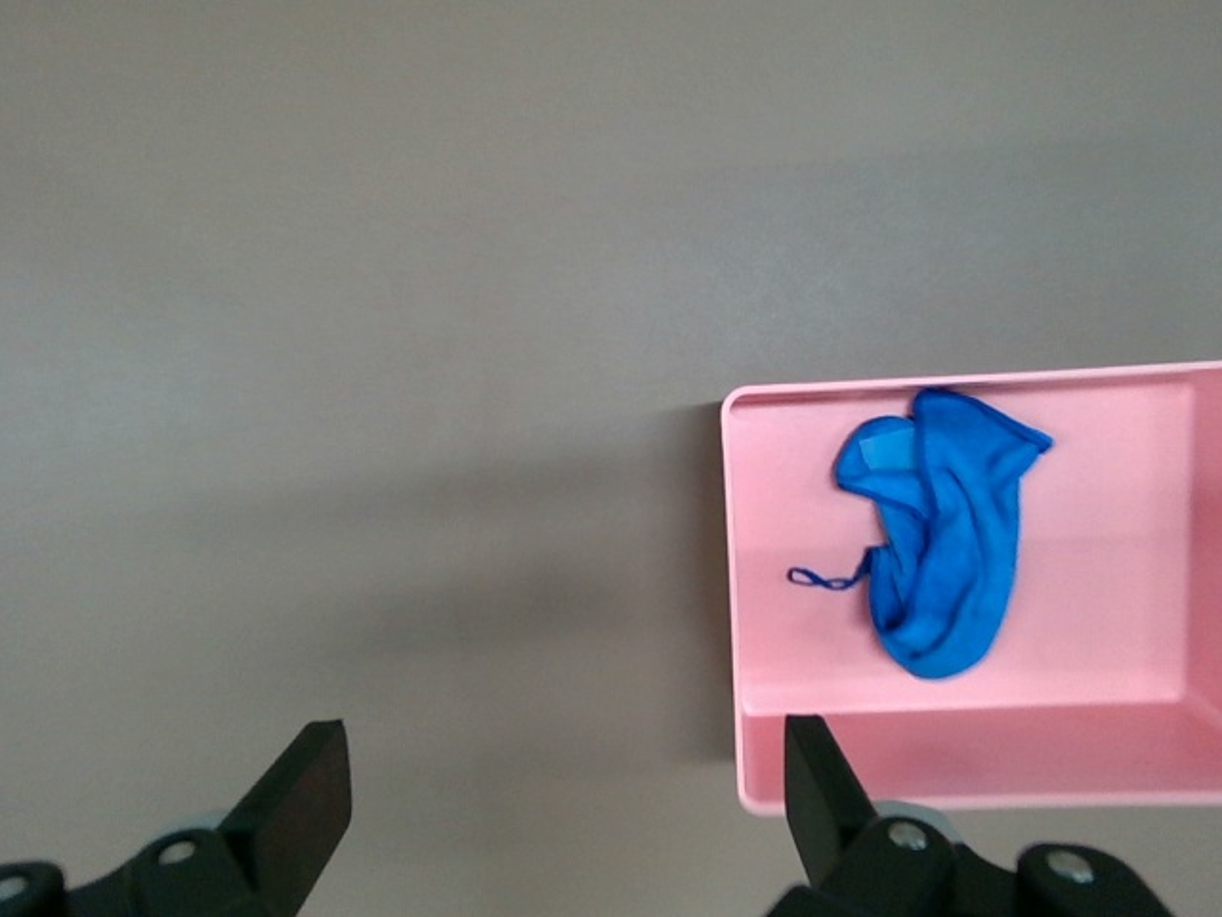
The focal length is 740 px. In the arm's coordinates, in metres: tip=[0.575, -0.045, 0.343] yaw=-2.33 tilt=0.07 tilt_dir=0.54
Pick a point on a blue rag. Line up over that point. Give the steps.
Blue rag: at (940, 472)
Going straight down, the gripper lands at: (629, 502)
Gap right in the image ≈ 0.197 m
Gap up in the image ≈ 0.020 m
Image right, in the arm's axes = (cos(yaw), sin(yaw)) = (cos(-2.33), sin(-2.33)) = (-0.688, -0.725)
Image up, in the arm's axes = (-sin(yaw), cos(yaw)) = (0.725, -0.688)
Move = gap right × image right + gap up × image up = 0.197 × (-0.688, -0.725) + 0.020 × (0.725, -0.688) = (-0.121, -0.157) m
Target = tip + move = (0.575, -0.045) + (-0.121, -0.157) = (0.454, -0.202) m
Length of the move = √((-0.121)² + (-0.157)²) = 0.198 m
Lined up before the move (within 0.02 m)? 0.198 ≥ 0.02, so no
